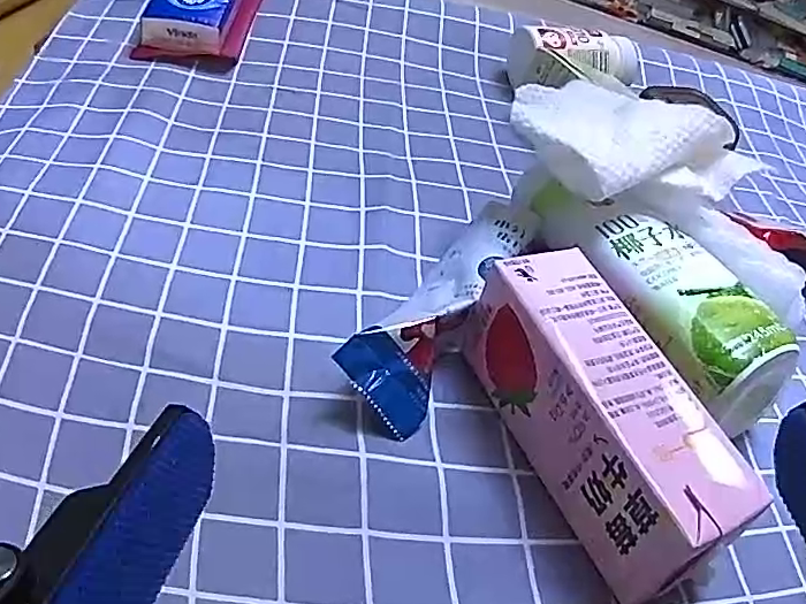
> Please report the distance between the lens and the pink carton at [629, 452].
around 198 mm
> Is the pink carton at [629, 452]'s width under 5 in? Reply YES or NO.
YES
